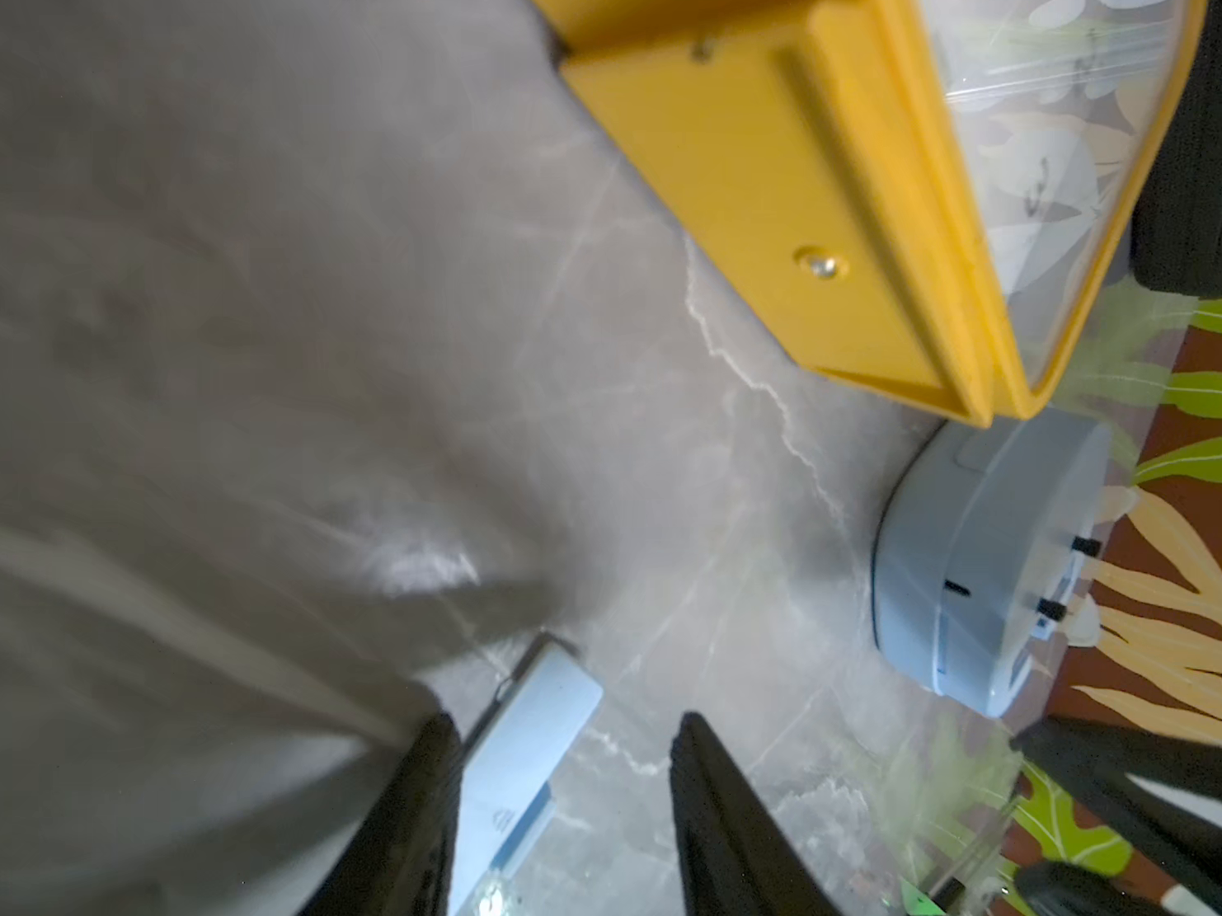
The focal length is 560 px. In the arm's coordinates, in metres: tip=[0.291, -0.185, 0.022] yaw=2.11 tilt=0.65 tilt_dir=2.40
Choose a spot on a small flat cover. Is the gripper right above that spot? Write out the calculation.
Small flat cover: pixel (530, 718)
Going straight down, the gripper lands at: (525, 707)
Error right in the image ~ 0.001 m
Error up in the image ~ -0.003 m
Image right, in the arm's axes = (cos(yaw), sin(yaw)) = (cos(2.11), sin(2.11)) = (-0.513, 0.858)
Image up, in the arm's axes = (-sin(yaw), cos(yaw)) = (-0.858, -0.513)
Move = error right * image right + error up * image up = 0.001 * (-0.513, 0.858) + (-0.003) * (-0.858, -0.513) = (0.002, 0.002) m
New position = tip + move = (0.291, -0.185) + (0.002, 0.002) = (0.293, -0.183) m
Distance to move = sqrt(0.002**2 + 0.002**2) = 0.003 m
Lined up (within 0.02 m)? 0.003 < 0.02, so yes
